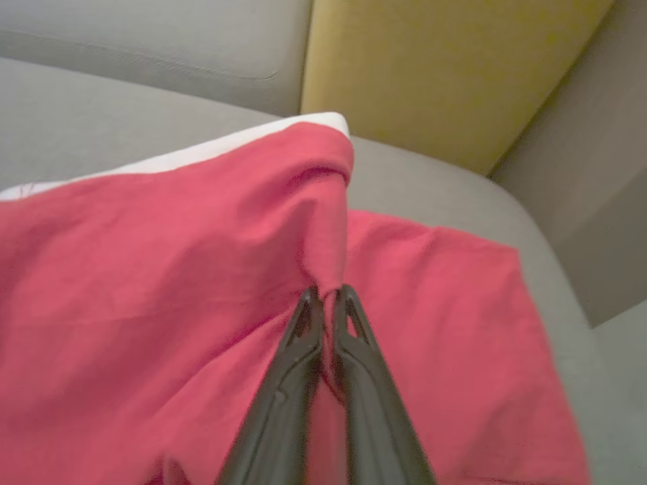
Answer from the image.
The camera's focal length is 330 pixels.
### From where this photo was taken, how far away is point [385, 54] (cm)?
I'd say 39.9 centimeters.

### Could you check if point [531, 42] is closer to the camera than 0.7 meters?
yes

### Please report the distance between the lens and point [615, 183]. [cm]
Close to 34.7 centimeters.

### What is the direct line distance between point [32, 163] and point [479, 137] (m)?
I get 0.494 meters.

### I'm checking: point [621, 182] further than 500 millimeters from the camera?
no

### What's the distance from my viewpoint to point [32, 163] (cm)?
It's about 23.4 centimeters away.

